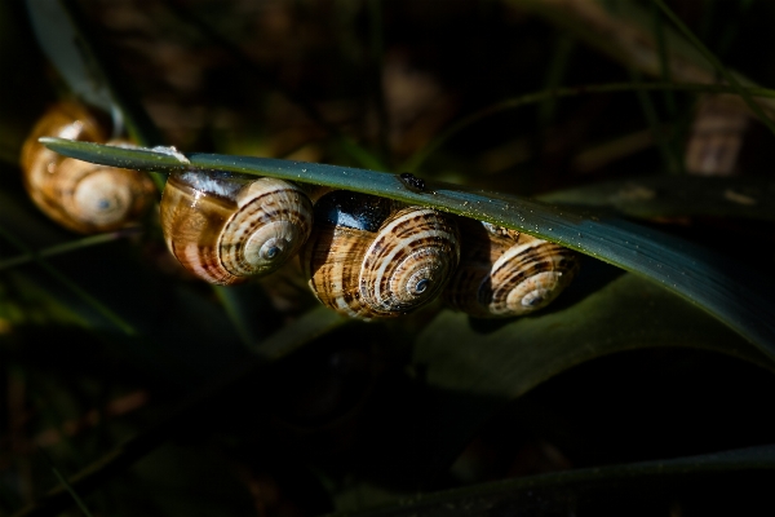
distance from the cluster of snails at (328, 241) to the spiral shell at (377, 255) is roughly 6mm
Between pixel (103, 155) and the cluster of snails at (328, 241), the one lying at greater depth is the cluster of snails at (328, 241).
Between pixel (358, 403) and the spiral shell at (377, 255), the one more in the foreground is the spiral shell at (377, 255).
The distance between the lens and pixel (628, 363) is 146mm.
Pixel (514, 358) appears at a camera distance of 127mm.
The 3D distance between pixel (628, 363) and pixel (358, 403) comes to 36mm.
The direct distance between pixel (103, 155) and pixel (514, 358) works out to 53mm.
